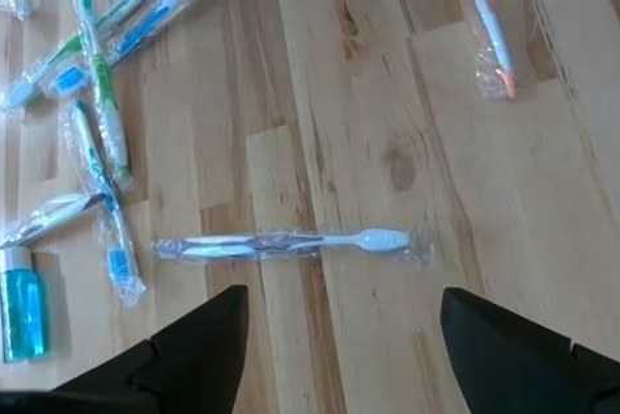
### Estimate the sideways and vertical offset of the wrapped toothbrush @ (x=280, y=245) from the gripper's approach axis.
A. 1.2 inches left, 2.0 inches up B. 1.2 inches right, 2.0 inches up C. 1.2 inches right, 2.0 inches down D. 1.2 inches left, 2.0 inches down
D.

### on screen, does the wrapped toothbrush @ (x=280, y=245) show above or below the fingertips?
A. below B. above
B.

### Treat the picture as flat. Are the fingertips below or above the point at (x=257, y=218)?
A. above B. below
B.

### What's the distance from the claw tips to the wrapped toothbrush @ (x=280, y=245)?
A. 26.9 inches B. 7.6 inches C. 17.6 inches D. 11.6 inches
B.

